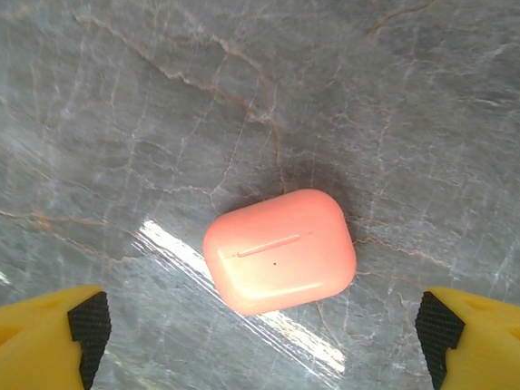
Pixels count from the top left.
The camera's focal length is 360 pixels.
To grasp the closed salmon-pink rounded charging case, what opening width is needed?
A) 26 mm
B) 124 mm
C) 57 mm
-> C
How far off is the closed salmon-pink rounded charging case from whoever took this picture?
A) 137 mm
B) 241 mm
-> A
